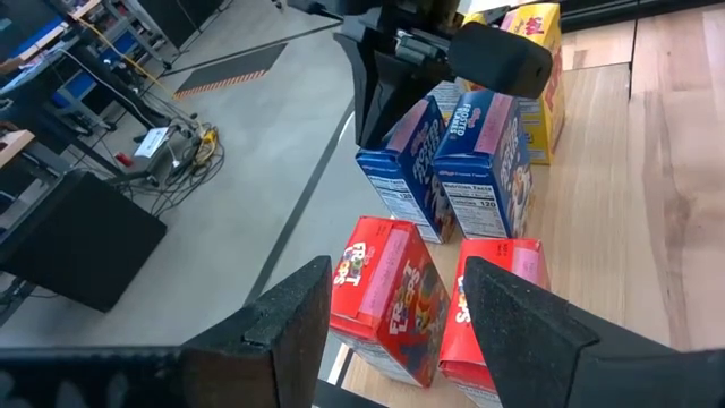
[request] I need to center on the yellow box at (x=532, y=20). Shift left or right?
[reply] It's right for the yellow box at (x=532, y=20).
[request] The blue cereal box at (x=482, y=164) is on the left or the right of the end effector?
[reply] Right!
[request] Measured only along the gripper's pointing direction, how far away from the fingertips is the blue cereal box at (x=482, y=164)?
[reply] The blue cereal box at (x=482, y=164) is 128 millimetres ahead.
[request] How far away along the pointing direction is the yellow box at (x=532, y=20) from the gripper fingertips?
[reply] Looks like 225 millimetres.
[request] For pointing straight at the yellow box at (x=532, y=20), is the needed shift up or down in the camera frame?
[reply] Up from the camera's view.
